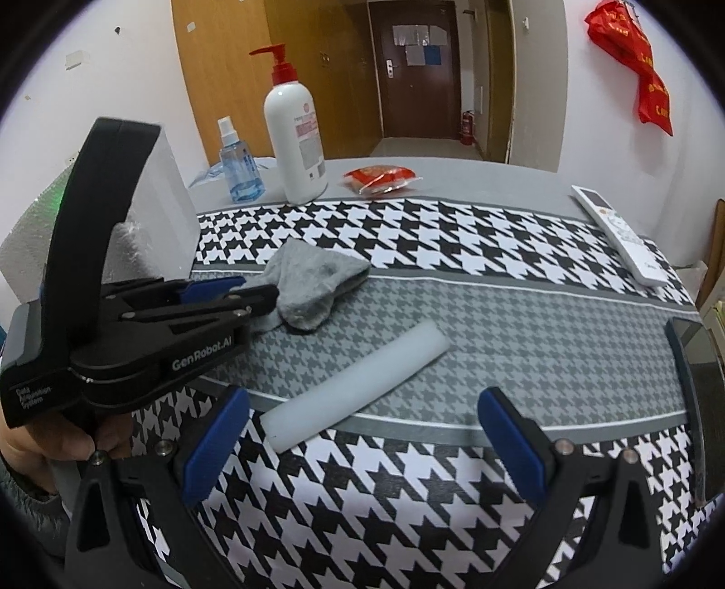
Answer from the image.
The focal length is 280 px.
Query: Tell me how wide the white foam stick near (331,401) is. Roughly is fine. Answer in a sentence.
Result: The white foam stick near (331,401) measures 0.02 m across.
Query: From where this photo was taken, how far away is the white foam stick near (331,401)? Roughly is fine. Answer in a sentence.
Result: The white foam stick near (331,401) has a depth from the camera of 0.13 m.
